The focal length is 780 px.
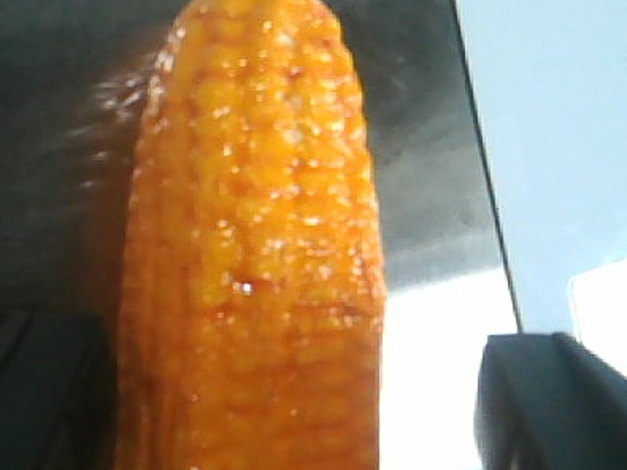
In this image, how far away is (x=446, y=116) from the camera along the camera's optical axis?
17.4cm

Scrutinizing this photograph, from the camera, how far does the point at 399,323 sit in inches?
6.56

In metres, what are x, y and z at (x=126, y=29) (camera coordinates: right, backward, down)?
(-0.034, -0.140, -0.037)

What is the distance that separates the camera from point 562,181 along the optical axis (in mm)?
244

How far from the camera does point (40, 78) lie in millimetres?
133

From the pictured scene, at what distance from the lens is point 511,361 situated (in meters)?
0.10

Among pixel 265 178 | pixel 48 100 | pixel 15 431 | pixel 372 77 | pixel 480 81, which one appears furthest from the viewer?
pixel 480 81

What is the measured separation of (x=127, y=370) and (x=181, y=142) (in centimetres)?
3.4

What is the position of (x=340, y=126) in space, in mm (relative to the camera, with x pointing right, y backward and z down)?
(4, -118, -17)

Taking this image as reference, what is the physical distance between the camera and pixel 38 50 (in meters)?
0.13

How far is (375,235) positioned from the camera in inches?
4.73

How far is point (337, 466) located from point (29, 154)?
0.237 feet

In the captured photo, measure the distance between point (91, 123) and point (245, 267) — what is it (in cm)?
4.7

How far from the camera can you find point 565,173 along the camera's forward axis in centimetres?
24.5

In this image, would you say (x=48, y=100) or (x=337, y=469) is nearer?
(x=337, y=469)

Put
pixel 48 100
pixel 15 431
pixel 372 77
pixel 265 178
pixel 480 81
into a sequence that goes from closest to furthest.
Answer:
pixel 15 431 < pixel 265 178 < pixel 48 100 < pixel 372 77 < pixel 480 81

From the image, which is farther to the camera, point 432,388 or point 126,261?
point 432,388

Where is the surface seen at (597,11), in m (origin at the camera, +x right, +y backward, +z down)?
(0.093, -0.253, -0.073)

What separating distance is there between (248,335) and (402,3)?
92 mm

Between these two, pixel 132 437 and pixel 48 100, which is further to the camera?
pixel 48 100

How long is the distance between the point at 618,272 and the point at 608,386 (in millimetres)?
174

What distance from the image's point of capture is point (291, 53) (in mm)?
115
